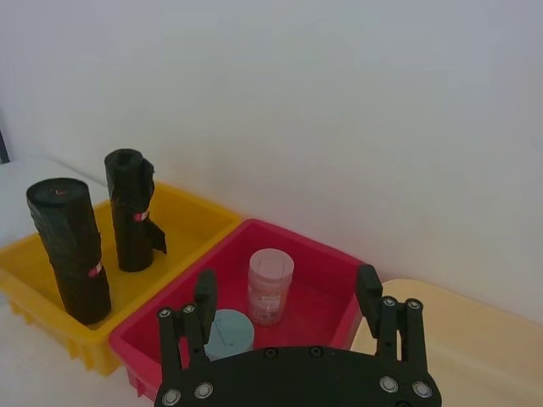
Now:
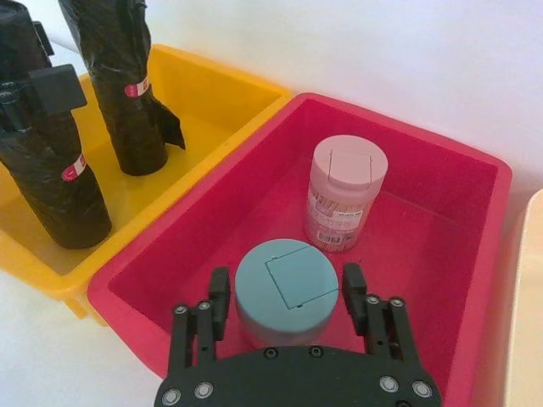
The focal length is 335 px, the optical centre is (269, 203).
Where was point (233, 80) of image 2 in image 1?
[204, 208]
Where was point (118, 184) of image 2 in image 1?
[116, 278]
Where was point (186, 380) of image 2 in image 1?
on the gripper
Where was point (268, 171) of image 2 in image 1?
[224, 270]
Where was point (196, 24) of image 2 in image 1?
[181, 171]
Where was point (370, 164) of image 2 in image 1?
[283, 266]
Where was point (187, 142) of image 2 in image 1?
[168, 248]
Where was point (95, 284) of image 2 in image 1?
[113, 335]
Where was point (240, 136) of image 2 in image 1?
[206, 247]
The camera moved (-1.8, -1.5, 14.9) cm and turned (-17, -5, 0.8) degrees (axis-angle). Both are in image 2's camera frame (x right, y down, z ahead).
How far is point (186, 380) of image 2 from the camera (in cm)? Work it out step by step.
In image 1: it moves with the camera, so can't triangulate
Depth ≈ 9.8 cm
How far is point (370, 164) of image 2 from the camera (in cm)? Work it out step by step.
In image 1: (283, 266)
Lens distortion: small
With the camera's turn undone = (283, 266) rotated by (17, 5, -0.8) degrees = (313, 165)
Parallax in x = 313 - 370 = -57 px
Pixels from centre = 313 - 269 = 44 px
Depth = (focal length × move right - pixels from centre × move ahead) / parallax = (335 × (-1.8) - 44 × 14.9) / (-57) = (-603 - 655.6) / (-57) = -1258.6 / (-57) = 22.1 cm
